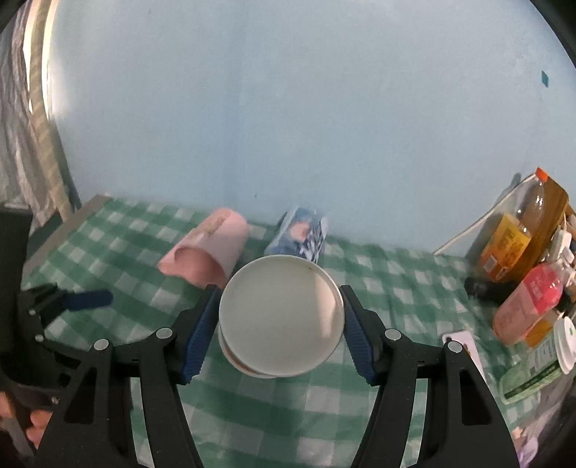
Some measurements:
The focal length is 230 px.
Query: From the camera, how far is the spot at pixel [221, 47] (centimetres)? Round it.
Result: Close to 24 centimetres.
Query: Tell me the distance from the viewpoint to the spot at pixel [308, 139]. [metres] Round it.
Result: Around 0.32 metres.
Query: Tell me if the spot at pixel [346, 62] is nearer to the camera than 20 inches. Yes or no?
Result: Yes.
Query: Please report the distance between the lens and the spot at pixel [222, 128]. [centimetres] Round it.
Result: Roughly 32 centimetres.
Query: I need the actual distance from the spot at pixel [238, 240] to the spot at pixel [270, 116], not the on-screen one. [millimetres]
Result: I get 186 millimetres.
